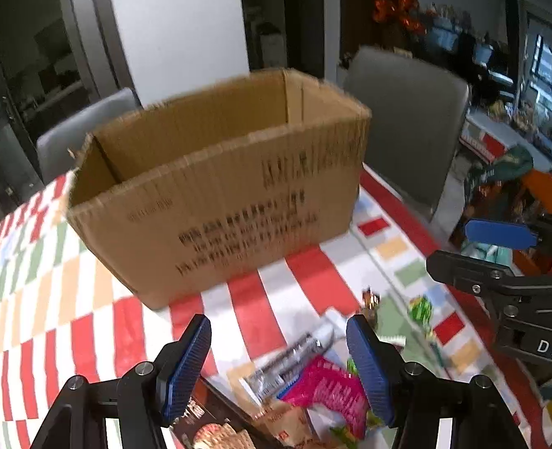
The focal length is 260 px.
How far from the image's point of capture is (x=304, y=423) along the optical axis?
143 mm

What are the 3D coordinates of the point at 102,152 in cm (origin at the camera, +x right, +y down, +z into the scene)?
(-18.7, -8.4, 22.3)

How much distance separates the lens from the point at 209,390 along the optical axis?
0.540 ft

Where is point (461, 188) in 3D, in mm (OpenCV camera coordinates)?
(1249, -286, 1392)

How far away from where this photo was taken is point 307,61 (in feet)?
8.606

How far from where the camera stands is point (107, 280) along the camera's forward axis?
26.3 centimetres

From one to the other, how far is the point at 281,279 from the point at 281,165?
12.5 cm

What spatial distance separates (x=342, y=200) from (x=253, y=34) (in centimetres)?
362.2

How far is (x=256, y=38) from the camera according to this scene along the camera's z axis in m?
2.751

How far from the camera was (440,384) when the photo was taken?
0.058 m

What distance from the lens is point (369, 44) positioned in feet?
6.314

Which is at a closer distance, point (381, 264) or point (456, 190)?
point (381, 264)

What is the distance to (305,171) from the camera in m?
0.185

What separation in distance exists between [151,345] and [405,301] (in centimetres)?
25.8

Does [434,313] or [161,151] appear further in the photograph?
[161,151]

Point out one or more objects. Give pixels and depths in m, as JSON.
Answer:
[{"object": "pink packet", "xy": [335, 390], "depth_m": 0.150}, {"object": "tan packet", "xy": [302, 448], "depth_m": 0.122}, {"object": "open brown cardboard box", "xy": [223, 186], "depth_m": 0.164}]

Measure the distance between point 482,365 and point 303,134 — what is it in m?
0.273

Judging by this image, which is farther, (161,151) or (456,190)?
(456,190)
